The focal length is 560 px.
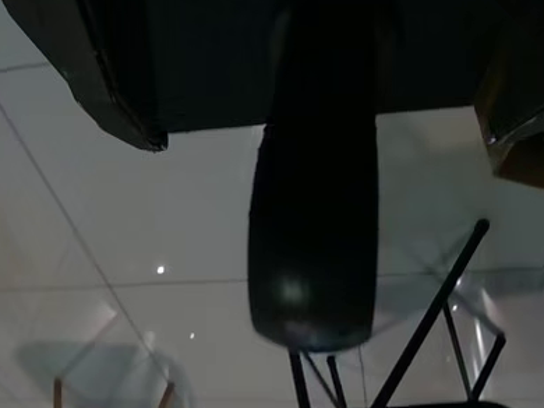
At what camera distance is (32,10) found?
67mm

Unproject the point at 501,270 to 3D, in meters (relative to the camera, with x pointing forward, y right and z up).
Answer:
(1.042, 0.437, -0.126)

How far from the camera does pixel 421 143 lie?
864mm

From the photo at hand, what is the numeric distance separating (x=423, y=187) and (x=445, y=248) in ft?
0.560

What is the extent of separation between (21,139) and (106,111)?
3.331ft

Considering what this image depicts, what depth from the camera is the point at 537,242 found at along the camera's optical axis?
3.201ft

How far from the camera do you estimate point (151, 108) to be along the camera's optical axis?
97mm

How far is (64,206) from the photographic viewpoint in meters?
1.097

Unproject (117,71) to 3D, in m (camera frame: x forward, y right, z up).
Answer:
(0.079, -0.022, 0.019)

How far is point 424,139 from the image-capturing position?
85.6 cm

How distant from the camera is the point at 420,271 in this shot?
108.5cm

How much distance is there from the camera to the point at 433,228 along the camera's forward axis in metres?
0.996

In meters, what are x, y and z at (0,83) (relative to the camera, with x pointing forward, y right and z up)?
(0.924, -0.454, 0.202)

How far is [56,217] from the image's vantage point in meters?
1.158
